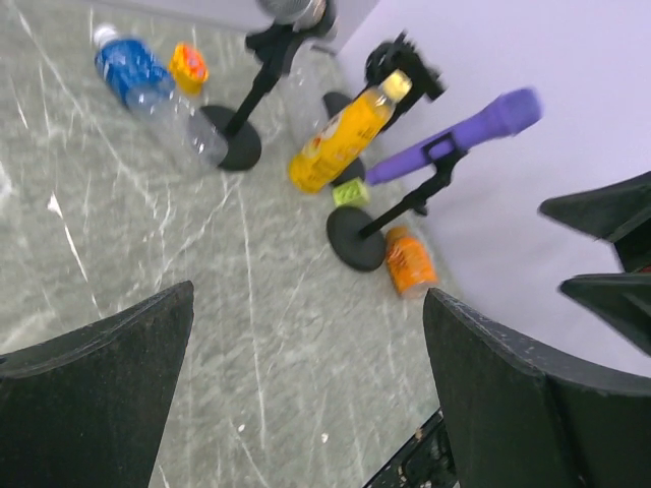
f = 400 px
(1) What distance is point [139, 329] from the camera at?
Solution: It's 10.6 centimeters away.
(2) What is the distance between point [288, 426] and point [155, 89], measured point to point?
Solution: approx 42.9 centimeters
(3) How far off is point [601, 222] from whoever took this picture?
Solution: Around 33.0 centimeters.
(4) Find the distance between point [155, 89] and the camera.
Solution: Point [155, 89] sits about 48.4 centimeters away.
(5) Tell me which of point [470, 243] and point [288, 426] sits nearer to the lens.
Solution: The closer one is point [288, 426].
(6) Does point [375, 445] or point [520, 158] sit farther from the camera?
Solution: That's point [520, 158].
